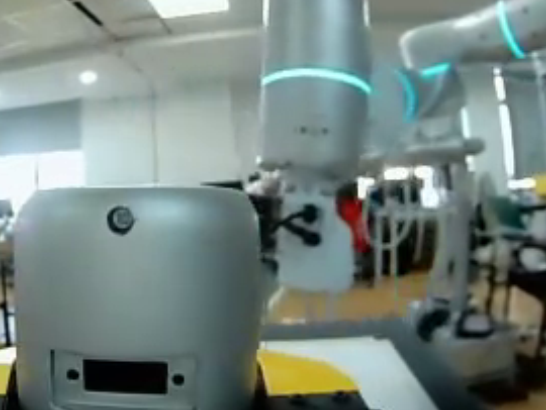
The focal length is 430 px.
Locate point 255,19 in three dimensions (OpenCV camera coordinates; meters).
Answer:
(-0.092, -1.733, 3.784)

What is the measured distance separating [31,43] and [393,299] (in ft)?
13.909

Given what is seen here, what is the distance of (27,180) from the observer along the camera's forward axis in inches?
190.85

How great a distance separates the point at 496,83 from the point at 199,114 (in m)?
4.063

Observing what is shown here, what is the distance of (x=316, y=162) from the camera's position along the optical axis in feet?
1.103

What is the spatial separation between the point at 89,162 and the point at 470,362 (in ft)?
15.477

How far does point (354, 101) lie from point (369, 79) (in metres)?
0.035

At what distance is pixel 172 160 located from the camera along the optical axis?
202.70 inches

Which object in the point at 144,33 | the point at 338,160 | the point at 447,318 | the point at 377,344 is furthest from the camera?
the point at 144,33

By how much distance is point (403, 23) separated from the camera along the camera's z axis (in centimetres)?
404.5

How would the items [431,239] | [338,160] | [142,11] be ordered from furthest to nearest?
[431,239] > [142,11] > [338,160]

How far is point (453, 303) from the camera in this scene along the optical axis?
218.0cm

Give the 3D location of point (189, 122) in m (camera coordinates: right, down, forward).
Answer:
(-1.024, -1.028, 5.173)

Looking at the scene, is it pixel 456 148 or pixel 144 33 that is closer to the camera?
pixel 456 148

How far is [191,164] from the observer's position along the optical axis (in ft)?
16.994

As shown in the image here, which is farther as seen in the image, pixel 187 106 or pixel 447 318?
pixel 187 106

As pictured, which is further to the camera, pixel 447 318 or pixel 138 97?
pixel 138 97

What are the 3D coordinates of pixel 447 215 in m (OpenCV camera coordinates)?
(0.968, 0.069, 2.211)

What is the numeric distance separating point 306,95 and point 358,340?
0.481 meters

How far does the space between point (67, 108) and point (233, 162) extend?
2.253 meters

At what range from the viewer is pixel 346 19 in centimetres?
34.1

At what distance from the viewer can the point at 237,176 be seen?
524.8 cm

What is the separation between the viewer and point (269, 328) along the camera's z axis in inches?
30.68
